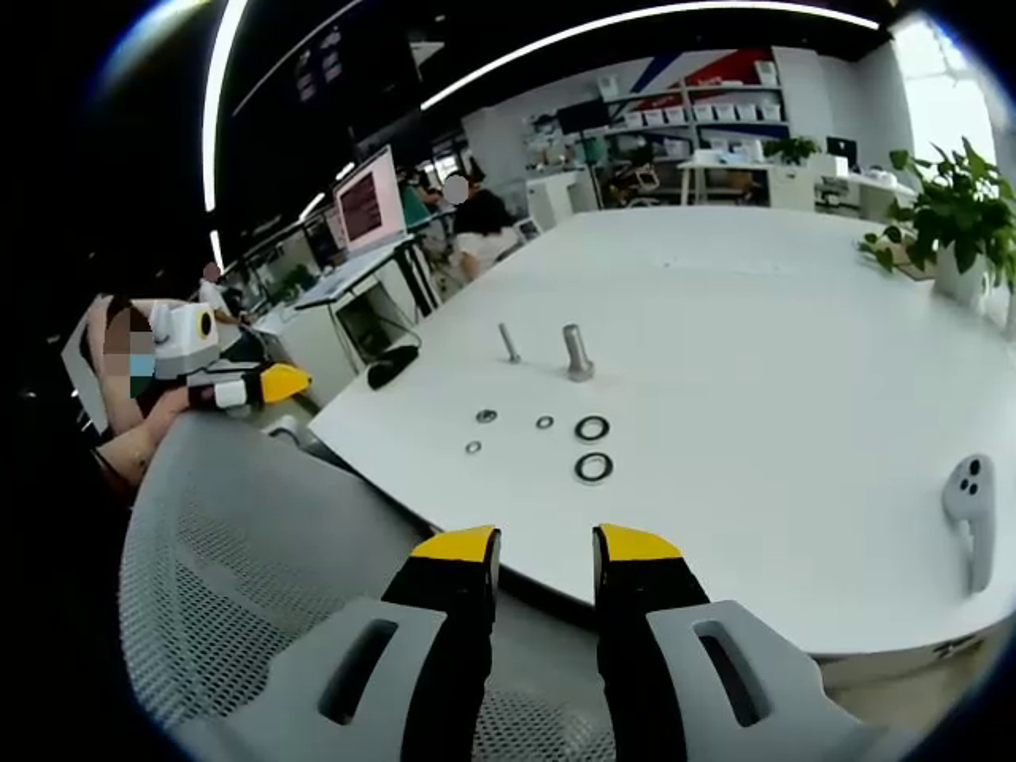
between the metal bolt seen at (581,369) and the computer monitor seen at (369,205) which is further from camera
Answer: computer monitor
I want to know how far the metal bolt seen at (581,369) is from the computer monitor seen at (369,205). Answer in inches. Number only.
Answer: 29.7
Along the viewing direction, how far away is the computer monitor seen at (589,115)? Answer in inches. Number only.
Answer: 118.5
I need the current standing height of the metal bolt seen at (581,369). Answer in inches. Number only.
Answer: 2.6
